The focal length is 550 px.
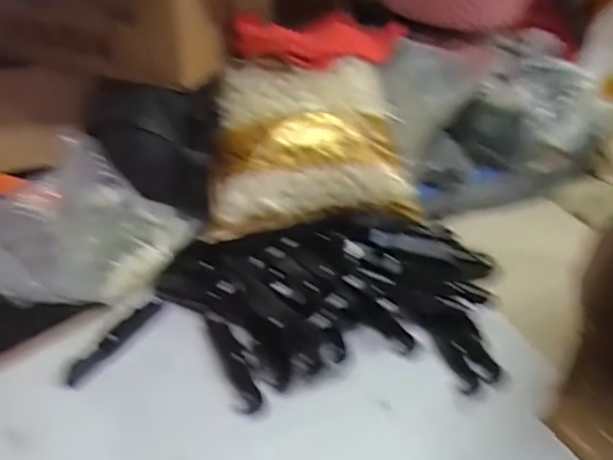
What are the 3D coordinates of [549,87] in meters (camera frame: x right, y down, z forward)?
(0.321, -0.188, 0.715)

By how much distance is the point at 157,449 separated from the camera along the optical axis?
0.449 meters

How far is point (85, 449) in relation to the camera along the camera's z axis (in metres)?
0.440

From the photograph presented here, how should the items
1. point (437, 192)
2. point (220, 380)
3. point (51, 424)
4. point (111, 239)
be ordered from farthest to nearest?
point (437, 192)
point (111, 239)
point (220, 380)
point (51, 424)

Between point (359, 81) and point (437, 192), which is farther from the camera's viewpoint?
point (437, 192)

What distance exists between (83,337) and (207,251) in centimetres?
15.4

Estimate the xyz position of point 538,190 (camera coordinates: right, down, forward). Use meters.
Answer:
(0.346, -0.059, 0.805)

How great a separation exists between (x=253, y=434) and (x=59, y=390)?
0.175 metres

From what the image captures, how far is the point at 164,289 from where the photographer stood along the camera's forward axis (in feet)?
1.895

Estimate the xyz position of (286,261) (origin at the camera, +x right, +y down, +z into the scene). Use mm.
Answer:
(-21, 34, 583)

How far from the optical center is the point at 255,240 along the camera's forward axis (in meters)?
0.600

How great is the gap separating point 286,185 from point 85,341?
0.816ft

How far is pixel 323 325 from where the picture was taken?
0.520 meters

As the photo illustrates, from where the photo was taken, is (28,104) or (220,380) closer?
(220,380)

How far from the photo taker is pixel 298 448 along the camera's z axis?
1.504 feet

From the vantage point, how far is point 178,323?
553 mm

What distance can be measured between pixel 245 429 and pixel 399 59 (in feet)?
1.594

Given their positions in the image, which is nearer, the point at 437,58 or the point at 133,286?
the point at 133,286

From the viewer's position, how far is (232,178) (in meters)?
0.575

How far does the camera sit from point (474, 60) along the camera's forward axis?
74.0 cm

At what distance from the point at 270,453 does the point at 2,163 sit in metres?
0.425

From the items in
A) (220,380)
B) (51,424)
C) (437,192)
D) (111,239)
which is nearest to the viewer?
(51,424)

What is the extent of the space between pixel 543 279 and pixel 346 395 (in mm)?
310
